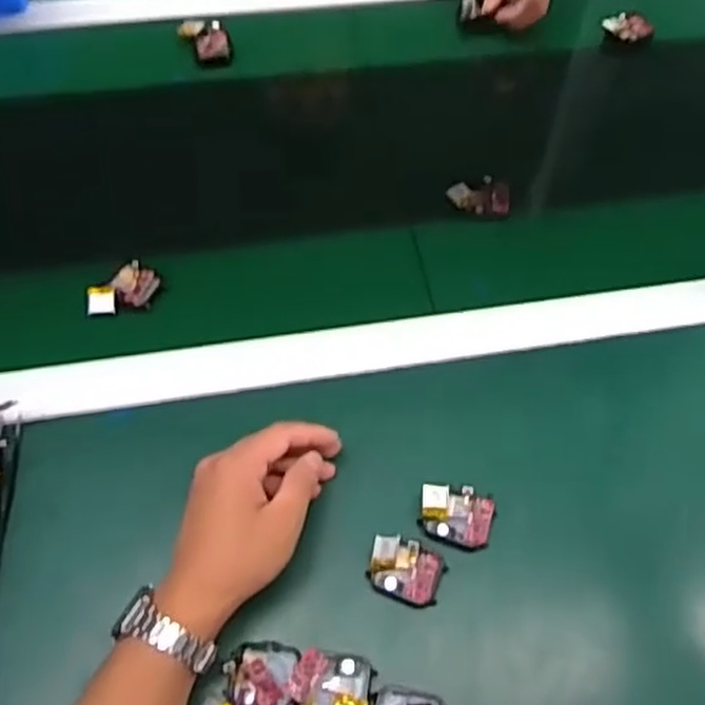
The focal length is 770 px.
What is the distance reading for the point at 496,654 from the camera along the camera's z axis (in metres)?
0.482

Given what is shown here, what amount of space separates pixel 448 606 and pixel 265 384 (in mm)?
211

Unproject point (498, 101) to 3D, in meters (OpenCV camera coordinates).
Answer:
(0.171, -0.292, 0.887)

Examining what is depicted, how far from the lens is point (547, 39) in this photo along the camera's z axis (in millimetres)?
871

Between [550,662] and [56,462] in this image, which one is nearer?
[550,662]

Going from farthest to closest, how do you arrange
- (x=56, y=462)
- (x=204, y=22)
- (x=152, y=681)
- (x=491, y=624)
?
(x=204, y=22)
(x=56, y=462)
(x=491, y=624)
(x=152, y=681)

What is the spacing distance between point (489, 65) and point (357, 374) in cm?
47.0

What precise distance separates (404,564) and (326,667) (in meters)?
0.079

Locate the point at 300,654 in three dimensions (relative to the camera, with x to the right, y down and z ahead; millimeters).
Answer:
(-31, 184, 476)

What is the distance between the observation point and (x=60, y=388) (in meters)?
0.581

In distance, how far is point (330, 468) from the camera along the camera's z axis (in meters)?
0.533

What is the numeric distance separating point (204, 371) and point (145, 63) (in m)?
0.353

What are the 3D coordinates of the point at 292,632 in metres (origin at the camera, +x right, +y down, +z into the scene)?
(-0.037, 0.174, 0.488)

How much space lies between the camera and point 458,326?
1.998ft

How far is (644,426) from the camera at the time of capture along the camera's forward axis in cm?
58.2

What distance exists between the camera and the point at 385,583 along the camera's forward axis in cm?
49.8

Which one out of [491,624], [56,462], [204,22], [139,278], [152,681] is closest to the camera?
[152,681]

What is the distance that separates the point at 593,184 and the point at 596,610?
0.729 metres

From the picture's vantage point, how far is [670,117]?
3.237ft

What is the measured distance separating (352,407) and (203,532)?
0.488ft

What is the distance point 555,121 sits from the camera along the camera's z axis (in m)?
1.015

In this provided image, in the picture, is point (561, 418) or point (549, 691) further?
point (561, 418)
